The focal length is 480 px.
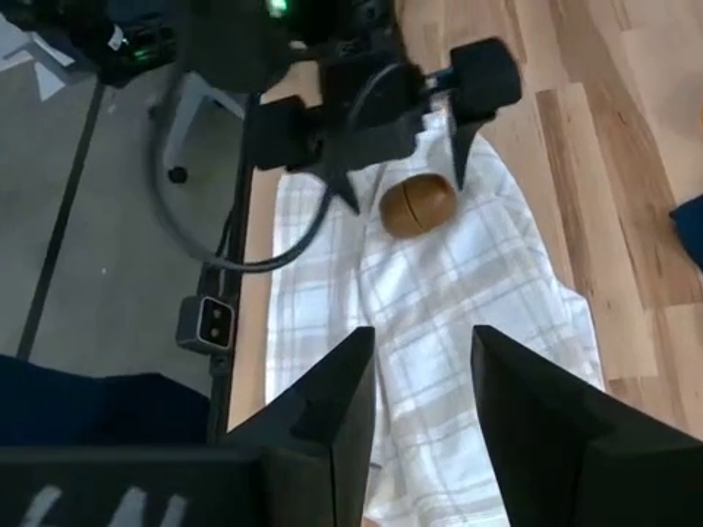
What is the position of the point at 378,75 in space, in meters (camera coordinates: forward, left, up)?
(0.259, -0.015, 0.103)

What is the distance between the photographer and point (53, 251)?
2.005 metres

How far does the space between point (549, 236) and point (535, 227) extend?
0.053 ft

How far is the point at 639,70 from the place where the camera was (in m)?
0.417

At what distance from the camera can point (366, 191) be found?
442mm

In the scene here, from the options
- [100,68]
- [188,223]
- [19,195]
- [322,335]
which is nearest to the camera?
[322,335]

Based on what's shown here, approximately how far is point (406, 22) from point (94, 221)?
1801 mm

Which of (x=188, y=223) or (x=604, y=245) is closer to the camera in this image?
(x=604, y=245)

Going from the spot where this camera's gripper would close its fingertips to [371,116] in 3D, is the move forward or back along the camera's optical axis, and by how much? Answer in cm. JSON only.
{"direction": "forward", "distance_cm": 15.2}

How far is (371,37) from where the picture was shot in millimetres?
263

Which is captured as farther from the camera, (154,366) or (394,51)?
(154,366)

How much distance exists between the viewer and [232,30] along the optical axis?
8.18 inches

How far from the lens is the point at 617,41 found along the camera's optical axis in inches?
17.20

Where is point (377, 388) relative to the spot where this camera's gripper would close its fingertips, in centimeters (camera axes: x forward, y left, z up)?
(27.6, -0.3, -8.2)

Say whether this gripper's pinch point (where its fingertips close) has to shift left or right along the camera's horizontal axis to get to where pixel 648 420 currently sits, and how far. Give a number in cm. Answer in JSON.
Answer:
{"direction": "right", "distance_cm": 2.1}

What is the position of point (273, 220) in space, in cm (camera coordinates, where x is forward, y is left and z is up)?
(51.0, 8.2, 4.6)

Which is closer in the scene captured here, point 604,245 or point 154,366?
point 604,245

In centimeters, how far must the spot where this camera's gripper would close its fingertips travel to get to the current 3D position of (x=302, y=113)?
25.1

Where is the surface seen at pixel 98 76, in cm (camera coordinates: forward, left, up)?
(73.7, 37.8, 28.1)

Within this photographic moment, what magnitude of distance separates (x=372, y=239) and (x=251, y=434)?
1.209 ft

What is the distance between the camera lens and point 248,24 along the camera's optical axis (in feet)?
0.670

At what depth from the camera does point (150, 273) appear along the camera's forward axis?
1735 millimetres

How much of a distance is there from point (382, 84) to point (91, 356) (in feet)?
5.740

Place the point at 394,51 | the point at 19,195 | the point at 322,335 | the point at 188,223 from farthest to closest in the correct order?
1. the point at 19,195
2. the point at 188,223
3. the point at 322,335
4. the point at 394,51

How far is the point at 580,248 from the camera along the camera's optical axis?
37.6 centimetres

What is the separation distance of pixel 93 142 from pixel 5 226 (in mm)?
536

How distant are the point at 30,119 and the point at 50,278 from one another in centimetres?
107.3
